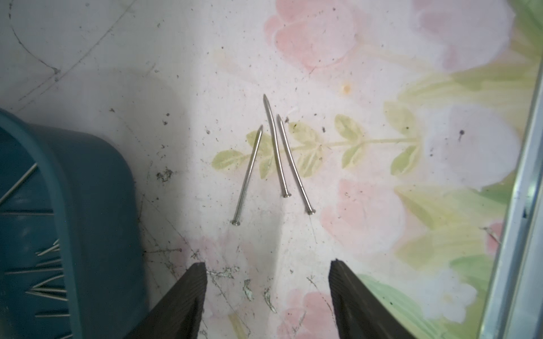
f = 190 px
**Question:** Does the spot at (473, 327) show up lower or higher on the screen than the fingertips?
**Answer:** lower

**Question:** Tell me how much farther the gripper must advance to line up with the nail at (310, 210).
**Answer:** 5.5 cm

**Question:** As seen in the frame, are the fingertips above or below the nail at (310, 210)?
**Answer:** below

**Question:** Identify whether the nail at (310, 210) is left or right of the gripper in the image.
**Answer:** right

